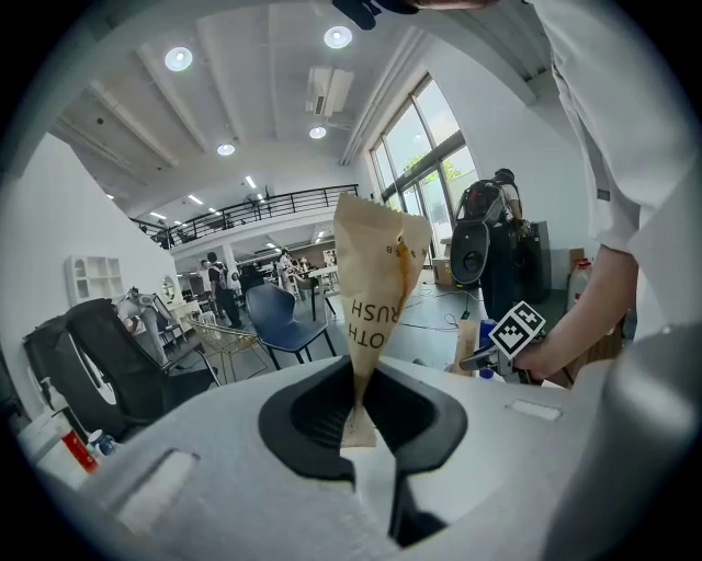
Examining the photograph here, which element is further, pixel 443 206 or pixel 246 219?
pixel 246 219

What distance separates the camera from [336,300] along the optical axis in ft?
11.469

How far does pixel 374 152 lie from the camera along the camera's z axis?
4999mm

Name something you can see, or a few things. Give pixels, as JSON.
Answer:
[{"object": "brown paper toothbrush wrapper", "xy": [373, 274]}]

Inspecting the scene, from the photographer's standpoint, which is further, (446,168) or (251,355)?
(446,168)

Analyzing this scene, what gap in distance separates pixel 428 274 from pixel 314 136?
5200 mm

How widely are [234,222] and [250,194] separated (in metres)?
1.311

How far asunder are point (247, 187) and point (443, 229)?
723.1 cm

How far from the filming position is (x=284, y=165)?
5.237 metres

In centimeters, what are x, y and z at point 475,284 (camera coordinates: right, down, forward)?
(191.5, 14.7, 221.5)

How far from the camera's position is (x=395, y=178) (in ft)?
14.574

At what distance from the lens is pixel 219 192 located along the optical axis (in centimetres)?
541.0

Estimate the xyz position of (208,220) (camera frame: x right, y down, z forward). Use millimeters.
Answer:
(-5355, -2033, 4862)

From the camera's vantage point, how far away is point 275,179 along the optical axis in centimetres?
526.8

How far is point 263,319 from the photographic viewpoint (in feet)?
3.768

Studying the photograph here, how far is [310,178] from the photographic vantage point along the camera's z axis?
5.581 meters

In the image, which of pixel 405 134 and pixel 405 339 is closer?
pixel 405 339

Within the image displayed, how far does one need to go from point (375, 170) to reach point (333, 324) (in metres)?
5.349
